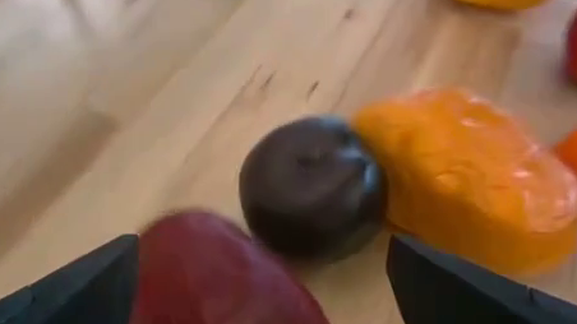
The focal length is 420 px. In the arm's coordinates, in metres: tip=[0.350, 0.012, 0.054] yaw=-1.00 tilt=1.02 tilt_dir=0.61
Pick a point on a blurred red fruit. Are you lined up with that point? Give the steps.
Blurred red fruit: at (230, 318)
Spot straight below the gripper: (271, 279)
Gap right in the picture ≈ -0.013 m
Gap up in the picture ≈ -0.012 m
Picture right, in the arm's axes = (cos(yaw), sin(yaw)) = (cos(-1.00), sin(-1.00)) = (0.540, -0.841)
Picture up, in the arm's axes = (-sin(yaw), cos(yaw)) = (0.841, 0.540)
Move = gap right × picture right + gap up × picture up = -0.013 × (0.540, -0.841) + (-0.012) × (0.841, 0.540) = (-0.017, 0.004) m
Target = tip + move = (0.350, 0.012) + (-0.017, 0.004) = (0.333, 0.016) m
Length of the move = √((-0.017)² + 0.004²) = 0.017 m
Lined up (within 0.02 m)? 0.017 < 0.02, so yes
